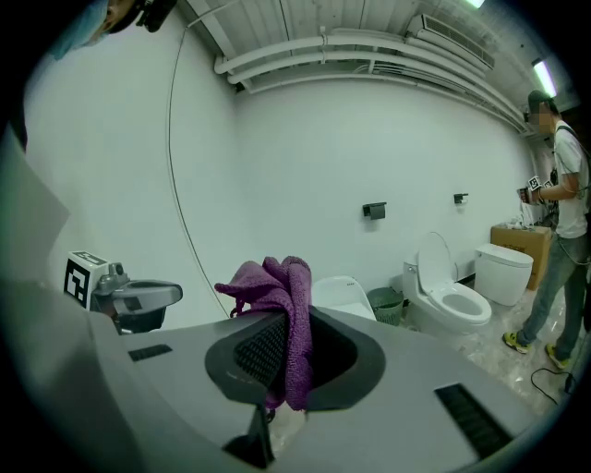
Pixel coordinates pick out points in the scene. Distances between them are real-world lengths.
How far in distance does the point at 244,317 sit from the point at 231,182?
119.3 centimetres

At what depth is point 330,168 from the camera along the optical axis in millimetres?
1154

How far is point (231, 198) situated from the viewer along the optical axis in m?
1.023

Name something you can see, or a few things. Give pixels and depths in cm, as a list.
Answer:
- purple cloth [282, 305]: 9.4 cm

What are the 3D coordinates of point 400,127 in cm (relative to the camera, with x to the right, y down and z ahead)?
(104.2, -110.2, 101.1)

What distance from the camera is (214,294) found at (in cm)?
66.6

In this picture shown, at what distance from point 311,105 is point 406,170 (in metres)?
1.127

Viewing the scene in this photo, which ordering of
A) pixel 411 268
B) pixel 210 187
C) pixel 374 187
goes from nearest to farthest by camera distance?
1. pixel 210 187
2. pixel 411 268
3. pixel 374 187

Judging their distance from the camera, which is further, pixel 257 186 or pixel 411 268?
pixel 257 186

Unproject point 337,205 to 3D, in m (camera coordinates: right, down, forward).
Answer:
(0.349, -0.261, 1.186)

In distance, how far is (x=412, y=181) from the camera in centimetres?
106.9

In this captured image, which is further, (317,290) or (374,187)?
(374,187)

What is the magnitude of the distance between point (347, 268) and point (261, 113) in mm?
1781

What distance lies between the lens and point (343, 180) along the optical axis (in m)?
1.153

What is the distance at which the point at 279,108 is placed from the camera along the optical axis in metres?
1.122

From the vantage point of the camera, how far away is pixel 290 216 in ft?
4.077

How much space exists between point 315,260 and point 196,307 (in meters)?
0.985

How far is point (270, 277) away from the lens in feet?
0.364
